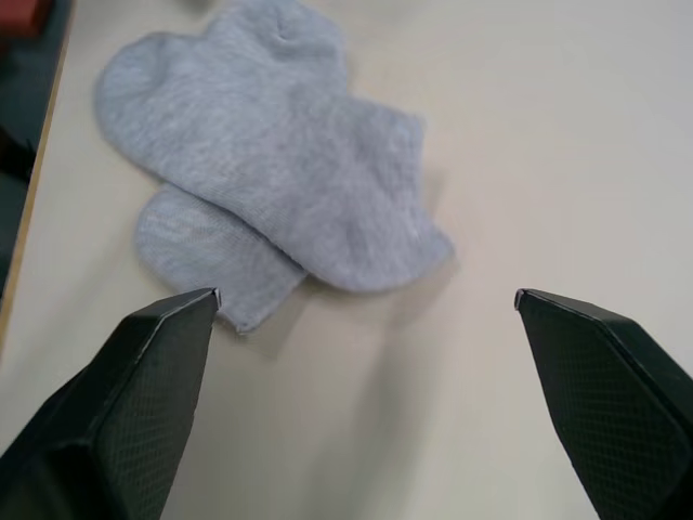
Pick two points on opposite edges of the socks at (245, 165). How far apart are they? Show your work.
Actual span ≈ 11.4 cm
Edges: (157, 193), (406, 115)
Span in pixels = √((406 - 157)² + (193 - 115)²) = 261 px
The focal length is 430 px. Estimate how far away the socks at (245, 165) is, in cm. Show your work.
Distance = focal length × actual span / span in pixels = 430 × 11.4 / 261 = 18.8 cm
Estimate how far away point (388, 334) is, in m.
0.149
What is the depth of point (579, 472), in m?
0.077
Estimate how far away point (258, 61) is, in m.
0.211
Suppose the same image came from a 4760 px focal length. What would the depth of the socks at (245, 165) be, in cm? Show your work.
Distance = focal length × actual span / span in pixels = 4760 × 11.4 / 261 = 207.9 cm
